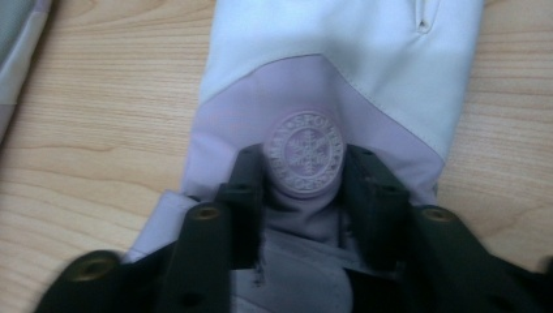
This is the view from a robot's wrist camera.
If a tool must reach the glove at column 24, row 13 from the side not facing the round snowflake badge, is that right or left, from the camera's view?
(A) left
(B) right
(A) left

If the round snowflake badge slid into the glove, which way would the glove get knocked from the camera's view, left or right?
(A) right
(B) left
(B) left

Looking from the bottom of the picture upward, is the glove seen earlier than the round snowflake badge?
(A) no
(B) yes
(A) no

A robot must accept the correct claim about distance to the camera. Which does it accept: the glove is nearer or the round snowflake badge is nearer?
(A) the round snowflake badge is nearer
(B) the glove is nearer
(A) the round snowflake badge is nearer

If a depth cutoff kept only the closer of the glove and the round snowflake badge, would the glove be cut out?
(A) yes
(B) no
(A) yes

